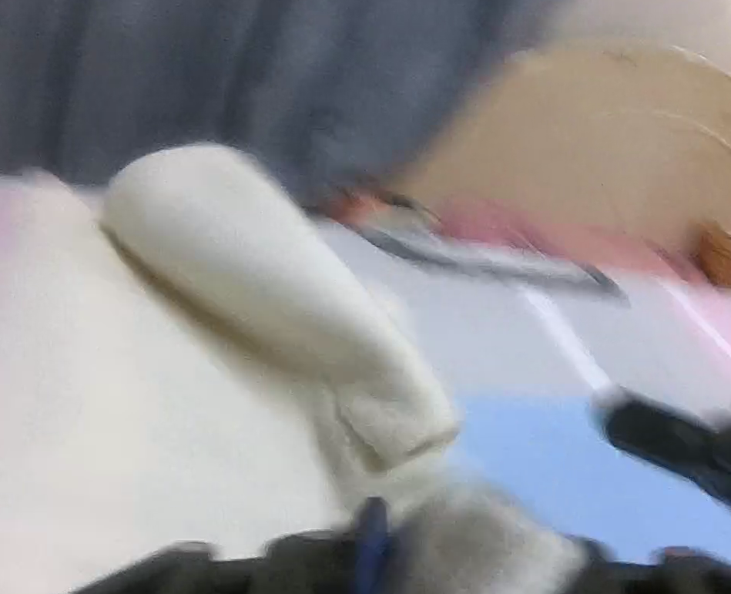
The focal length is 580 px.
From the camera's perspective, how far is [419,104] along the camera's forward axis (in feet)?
3.759

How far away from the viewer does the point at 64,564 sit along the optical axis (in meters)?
0.141

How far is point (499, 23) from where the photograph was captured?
105.8 centimetres

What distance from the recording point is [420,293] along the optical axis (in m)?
0.347

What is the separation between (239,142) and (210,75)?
154mm

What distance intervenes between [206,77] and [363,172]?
38.5cm

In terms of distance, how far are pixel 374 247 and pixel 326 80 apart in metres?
0.808

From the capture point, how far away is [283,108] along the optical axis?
1090 millimetres

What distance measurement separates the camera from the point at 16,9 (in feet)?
2.654

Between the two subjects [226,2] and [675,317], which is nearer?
[675,317]

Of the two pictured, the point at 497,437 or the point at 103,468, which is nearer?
the point at 103,468

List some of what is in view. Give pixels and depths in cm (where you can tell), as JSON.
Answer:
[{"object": "cream knit garment", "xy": [269, 286]}, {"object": "curtain", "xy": [146, 8], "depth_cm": 94.0}, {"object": "bed", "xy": [724, 347], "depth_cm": 46.6}]

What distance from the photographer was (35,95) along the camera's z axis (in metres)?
0.921

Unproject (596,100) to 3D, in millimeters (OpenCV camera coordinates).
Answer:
(566, -517, 1322)

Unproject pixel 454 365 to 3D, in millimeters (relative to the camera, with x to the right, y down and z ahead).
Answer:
(46, 36, 296)

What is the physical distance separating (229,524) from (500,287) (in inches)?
10.92

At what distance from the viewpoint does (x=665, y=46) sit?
1.273m

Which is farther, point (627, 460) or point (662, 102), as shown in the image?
point (662, 102)
